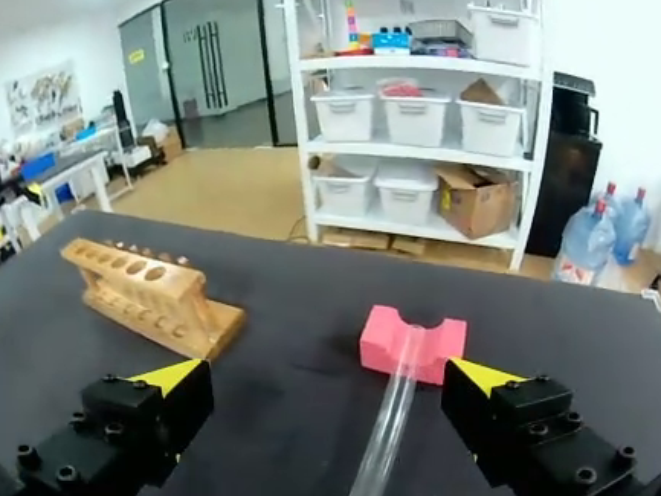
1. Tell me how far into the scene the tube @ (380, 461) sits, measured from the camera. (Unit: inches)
The range from the camera to the tube @ (380, 461) is 7.3 in.
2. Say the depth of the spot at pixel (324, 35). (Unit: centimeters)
The estimated depth of the spot at pixel (324, 35) from the camera is 159.3 cm.
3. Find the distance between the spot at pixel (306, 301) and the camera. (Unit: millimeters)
Looking through the camera, the spot at pixel (306, 301) is about 340 mm away.
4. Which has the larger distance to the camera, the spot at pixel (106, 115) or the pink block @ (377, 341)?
Given the spot at pixel (106, 115) and the pink block @ (377, 341), the farther one from the lens is the spot at pixel (106, 115).
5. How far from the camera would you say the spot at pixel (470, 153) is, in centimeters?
From the lens, the spot at pixel (470, 153) is about 127.3 cm away.
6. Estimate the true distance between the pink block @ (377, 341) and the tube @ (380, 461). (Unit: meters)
The pink block @ (377, 341) and the tube @ (380, 461) are 0.093 m apart.
